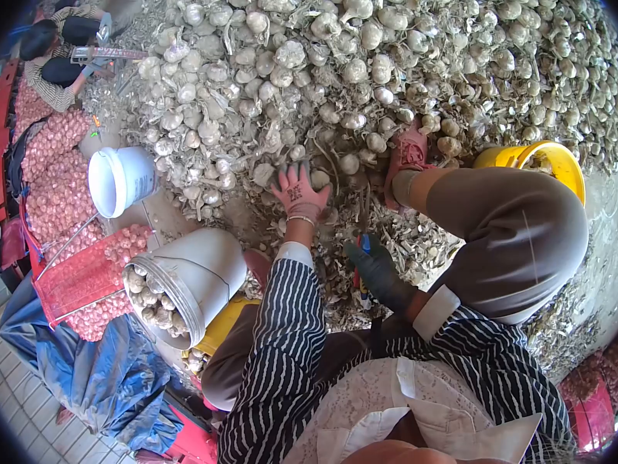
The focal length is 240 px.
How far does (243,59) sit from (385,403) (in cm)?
60.8

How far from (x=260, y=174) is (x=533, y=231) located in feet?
1.90

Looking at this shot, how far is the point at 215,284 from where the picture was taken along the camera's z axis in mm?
634

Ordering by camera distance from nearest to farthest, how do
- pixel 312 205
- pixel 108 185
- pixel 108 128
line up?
pixel 312 205 < pixel 108 185 < pixel 108 128

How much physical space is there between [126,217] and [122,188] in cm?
52.7

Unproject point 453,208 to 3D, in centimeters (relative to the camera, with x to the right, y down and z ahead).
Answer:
(22.3, -3.5, 31.8)

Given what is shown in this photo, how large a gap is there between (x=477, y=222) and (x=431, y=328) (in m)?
0.17

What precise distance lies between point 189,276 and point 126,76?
1.04 m

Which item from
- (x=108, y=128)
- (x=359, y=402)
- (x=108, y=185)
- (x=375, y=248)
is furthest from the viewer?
(x=108, y=128)

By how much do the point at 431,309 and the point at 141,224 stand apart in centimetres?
118.5

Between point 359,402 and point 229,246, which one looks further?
point 229,246

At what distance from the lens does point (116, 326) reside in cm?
128.1

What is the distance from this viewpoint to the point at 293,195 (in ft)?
1.77

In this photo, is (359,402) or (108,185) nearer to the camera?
(359,402)

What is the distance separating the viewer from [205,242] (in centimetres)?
66.1

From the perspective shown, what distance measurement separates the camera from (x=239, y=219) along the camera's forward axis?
2.573 ft

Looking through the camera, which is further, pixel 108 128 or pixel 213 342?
pixel 108 128

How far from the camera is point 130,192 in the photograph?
0.66 metres

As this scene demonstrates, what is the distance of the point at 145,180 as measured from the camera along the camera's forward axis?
2.359 feet

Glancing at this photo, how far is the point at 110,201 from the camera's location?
61.1cm

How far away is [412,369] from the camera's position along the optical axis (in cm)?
23.8

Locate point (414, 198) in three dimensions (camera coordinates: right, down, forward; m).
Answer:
(0.212, -0.068, 0.441)

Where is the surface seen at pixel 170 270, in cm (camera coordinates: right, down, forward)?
(-34.9, 9.6, 51.9)
